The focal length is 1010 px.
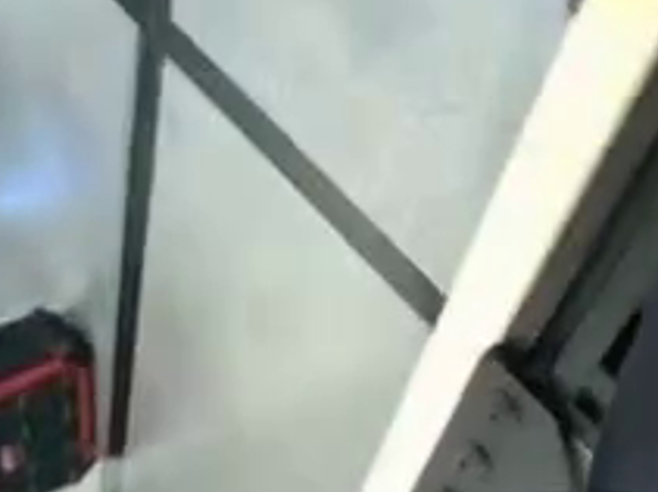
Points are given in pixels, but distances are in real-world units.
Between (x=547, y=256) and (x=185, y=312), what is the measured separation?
1.802m

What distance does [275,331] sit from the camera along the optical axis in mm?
1759

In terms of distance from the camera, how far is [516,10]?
3.751ft

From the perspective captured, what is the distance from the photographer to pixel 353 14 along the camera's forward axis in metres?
1.351

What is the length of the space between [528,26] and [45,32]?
42.96 inches

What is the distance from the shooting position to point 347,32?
4.502ft

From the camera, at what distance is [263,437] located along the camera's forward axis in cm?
192.4

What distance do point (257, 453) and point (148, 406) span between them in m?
0.383

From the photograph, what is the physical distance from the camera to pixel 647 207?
7.17 inches

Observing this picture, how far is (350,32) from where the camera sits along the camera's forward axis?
1.367 m

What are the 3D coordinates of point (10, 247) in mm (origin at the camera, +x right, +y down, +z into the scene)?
(-704, 13, 2455)

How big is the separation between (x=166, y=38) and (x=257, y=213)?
0.299m

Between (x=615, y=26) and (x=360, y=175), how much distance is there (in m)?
1.277

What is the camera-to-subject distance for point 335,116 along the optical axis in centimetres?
144.7

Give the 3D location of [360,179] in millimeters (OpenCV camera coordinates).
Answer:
(50, -92, 1450)

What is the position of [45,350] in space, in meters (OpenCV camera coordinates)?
(-0.611, 0.237, 2.347)

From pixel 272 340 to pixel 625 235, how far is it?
5.238 feet

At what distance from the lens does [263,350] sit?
1809 millimetres
